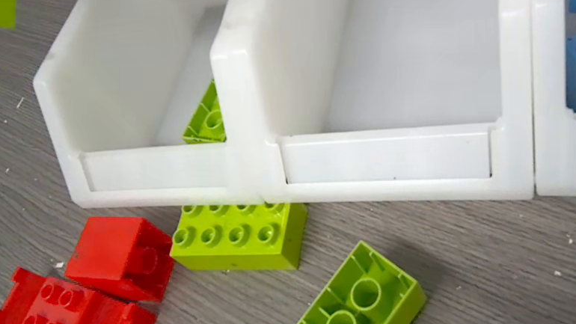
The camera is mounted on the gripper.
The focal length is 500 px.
**If a tracker's offset is estimated x minus true x (rightward positive), and it put the estimate on the block at <360, 316> when the truth was the lime green brick at <230, 238>, is the offset positive or negative?**
positive

**Suppose the picture is reflected across a vertical line. Would the lime green brick at <230, 238> then sit to the right or left of the block at <360, 316>?**
right

